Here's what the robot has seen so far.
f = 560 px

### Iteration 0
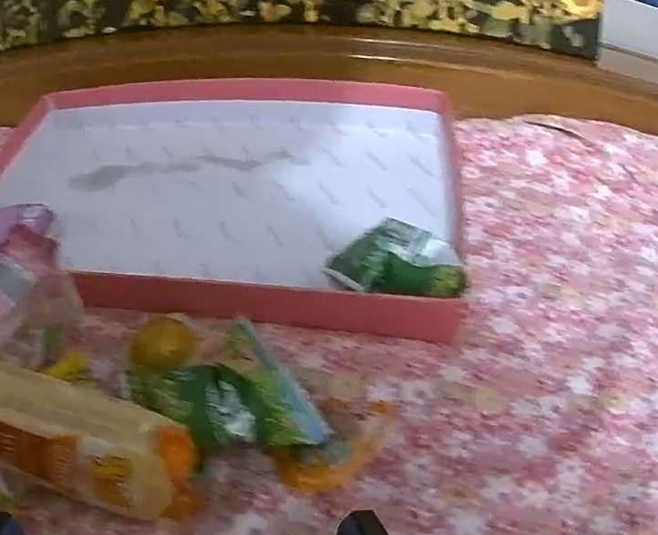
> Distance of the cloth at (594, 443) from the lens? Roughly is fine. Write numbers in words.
two hundred nine millimetres

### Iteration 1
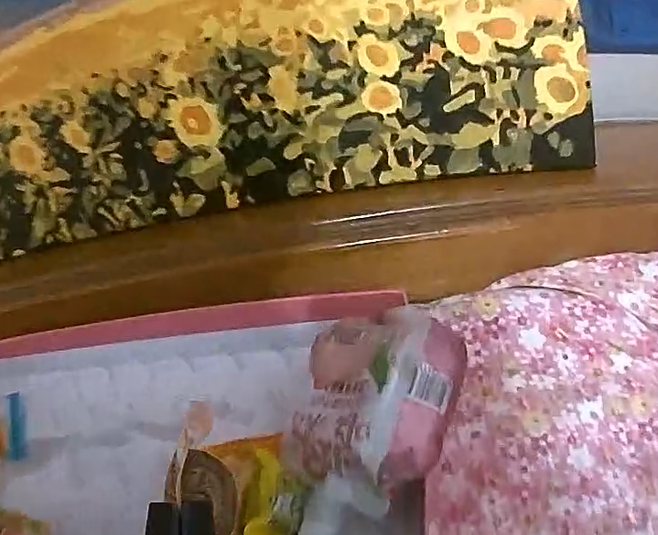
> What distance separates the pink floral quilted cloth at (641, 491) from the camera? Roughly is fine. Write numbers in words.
two hundred eight millimetres
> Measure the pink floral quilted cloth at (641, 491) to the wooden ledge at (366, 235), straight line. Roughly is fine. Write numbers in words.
one hundred eighty-three millimetres
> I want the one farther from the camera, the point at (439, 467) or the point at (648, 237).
the point at (648, 237)
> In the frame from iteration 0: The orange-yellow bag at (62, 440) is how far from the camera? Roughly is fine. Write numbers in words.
one hundred fifty millimetres
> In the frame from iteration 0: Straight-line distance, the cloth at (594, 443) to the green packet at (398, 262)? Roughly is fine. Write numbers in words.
one hundred twelve millimetres
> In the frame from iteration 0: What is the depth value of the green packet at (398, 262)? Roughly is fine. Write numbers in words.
two hundred thirty-seven millimetres
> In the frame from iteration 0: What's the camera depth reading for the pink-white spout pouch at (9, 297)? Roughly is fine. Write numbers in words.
one hundred seventy-eight millimetres
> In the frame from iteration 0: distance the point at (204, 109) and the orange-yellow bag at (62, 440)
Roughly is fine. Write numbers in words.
two hundred seventy-six millimetres
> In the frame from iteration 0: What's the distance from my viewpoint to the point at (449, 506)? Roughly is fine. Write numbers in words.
one hundred eighty-eight millimetres
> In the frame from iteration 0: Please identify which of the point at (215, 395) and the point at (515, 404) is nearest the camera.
the point at (215, 395)
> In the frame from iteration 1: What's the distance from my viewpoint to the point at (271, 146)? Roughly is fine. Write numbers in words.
three hundred three millimetres
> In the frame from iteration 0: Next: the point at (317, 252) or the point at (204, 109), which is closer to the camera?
the point at (317, 252)
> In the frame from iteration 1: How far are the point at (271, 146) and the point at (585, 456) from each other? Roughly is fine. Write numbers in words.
two hundred twenty-one millimetres
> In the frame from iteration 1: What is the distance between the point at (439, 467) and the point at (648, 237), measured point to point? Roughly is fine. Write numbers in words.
one hundred seventy-six millimetres
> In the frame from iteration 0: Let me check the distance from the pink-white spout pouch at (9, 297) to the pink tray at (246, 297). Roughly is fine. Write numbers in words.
one hundred one millimetres
